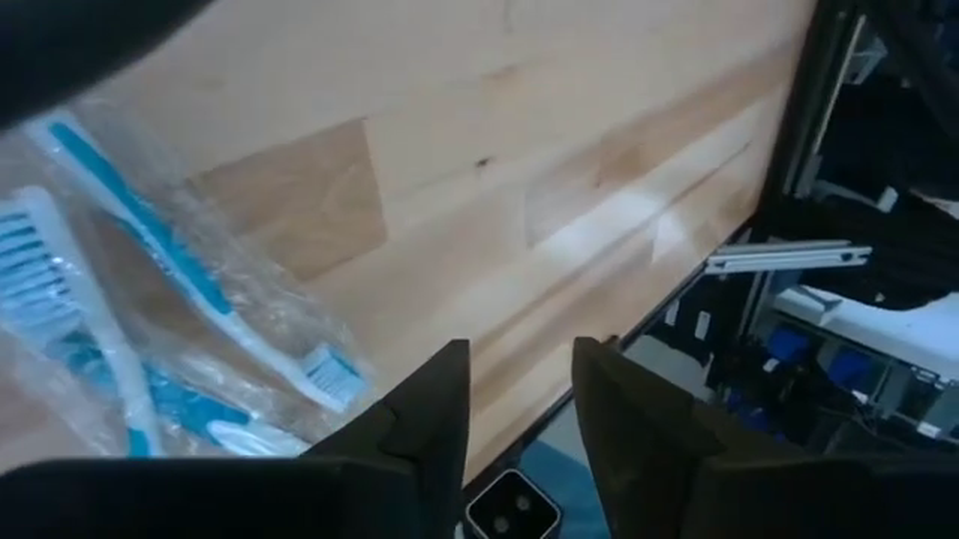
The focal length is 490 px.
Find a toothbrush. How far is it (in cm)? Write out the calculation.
Location: (54, 307)
Edges: (37, 350), (110, 311)
Apparent size = sqrt((110 - 37)^2 + (350 - 311)^2) = 83 px
Physical size: about 1.9 cm
Distance from the camera = focal length * physical size / apparent size = 490 * 1.9 / 83 = 11.2 cm
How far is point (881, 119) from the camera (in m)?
1.930
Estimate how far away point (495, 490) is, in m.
0.288
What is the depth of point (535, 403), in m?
0.315
